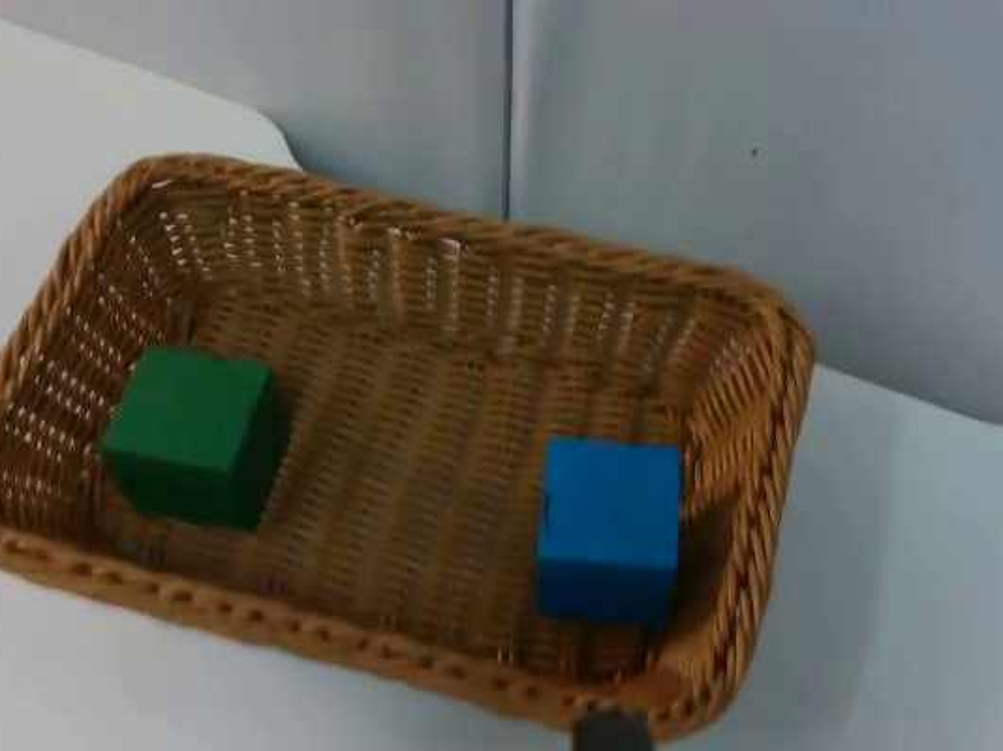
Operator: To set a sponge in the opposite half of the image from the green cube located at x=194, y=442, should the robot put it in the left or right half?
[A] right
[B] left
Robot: A
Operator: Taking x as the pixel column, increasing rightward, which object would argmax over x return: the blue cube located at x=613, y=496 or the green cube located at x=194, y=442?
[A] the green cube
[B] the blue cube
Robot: B
